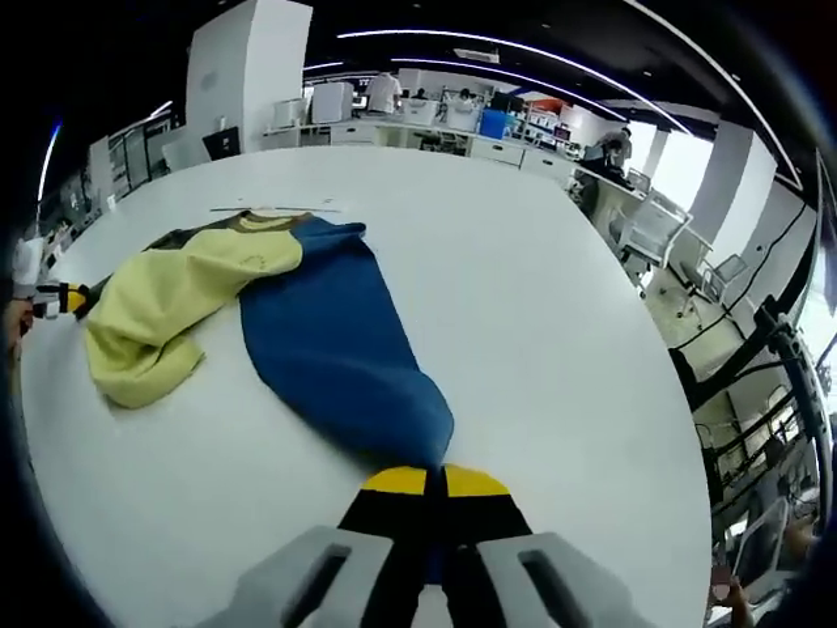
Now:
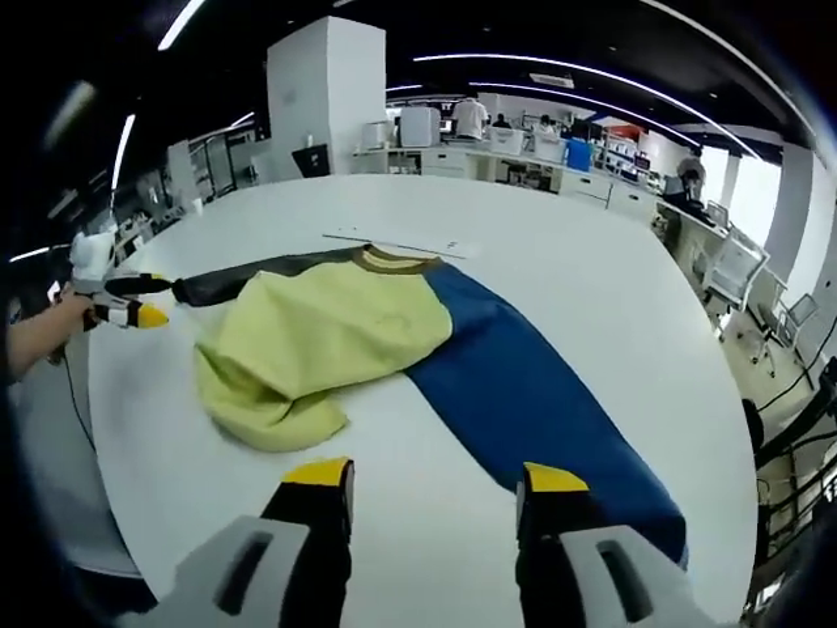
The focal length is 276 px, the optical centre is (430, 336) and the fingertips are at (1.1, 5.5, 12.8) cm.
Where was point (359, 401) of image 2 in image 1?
[213, 333]
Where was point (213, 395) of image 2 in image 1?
[100, 367]
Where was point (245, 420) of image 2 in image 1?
[122, 379]
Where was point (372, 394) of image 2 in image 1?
[221, 325]
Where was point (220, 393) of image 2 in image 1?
[106, 364]
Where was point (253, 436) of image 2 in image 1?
[128, 391]
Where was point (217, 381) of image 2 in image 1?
[102, 353]
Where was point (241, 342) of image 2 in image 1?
[117, 308]
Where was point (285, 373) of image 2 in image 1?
[151, 323]
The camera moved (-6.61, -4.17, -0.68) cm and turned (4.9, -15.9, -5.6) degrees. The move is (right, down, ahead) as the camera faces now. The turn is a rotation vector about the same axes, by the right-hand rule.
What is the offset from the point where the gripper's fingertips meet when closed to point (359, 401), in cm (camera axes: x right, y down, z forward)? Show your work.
Same point in image 1: (213, 333)
Lens distortion: too large to triangulate
Estimated depth ≈ 22.0 cm
Right of the camera ≈ -5.9 cm
Down from the camera ≈ 5.4 cm
From the fingertips = (right, down, depth) − fingertips = (-5.9, 5.4, 22.0) − (1.1, 5.5, 12.8) = (-7.0, -0.1, 9.2) cm
Between the fingers? no
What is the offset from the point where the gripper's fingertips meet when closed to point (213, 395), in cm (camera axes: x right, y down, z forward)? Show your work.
Same point in image 1: (100, 367)
Lens distortion: too large to triangulate
Estimated depth ≈ 17.8 cm
Right of the camera ≈ -18.5 cm
Down from the camera ≈ 5.0 cm
From the fingertips = (right, down, depth) − fingertips = (-18.5, 5.0, 17.8) − (1.1, 5.5, 12.8) = (-19.6, -0.5, 5.0) cm
Between the fingers? no
